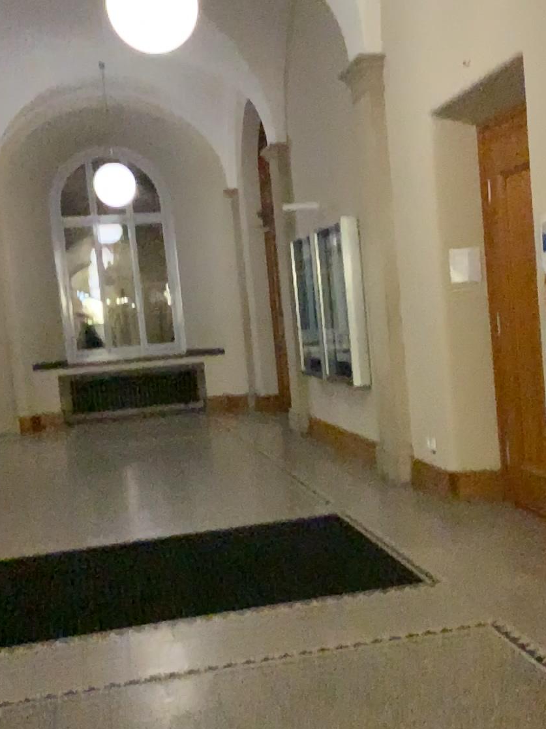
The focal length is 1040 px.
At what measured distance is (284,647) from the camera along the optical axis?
173 inches

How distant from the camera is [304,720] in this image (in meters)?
3.58

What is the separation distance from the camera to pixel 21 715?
152 inches

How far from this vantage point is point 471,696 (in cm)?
364
